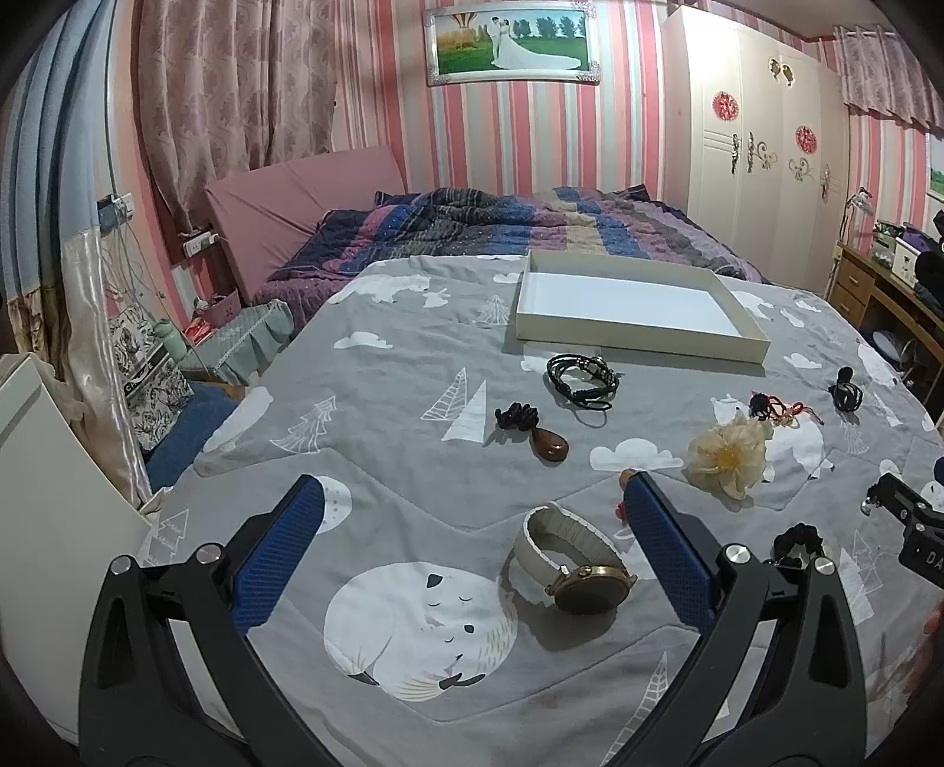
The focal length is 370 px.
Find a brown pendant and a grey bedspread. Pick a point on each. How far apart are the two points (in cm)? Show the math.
Brown pendant: pixel (546, 446), depth ~ 28.2 cm
Grey bedspread: pixel (384, 449), depth ~ 29.6 cm
Gap in the image plane ~ 13.3 cm
Depth gap = 29.6 - 28.2 = 1.4 cm
Straight-line distance = sqrt(gap in the image plane**2 + depth gap**2) = sqrt(13.3**2 + 1.4**2) = 13.4 cm
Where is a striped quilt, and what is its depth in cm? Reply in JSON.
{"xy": [531, 225], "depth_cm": 166.6}
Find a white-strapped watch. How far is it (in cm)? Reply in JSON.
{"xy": [576, 558], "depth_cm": 21.0}
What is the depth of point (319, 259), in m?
1.456
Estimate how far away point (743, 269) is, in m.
1.078
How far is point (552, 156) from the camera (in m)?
2.492
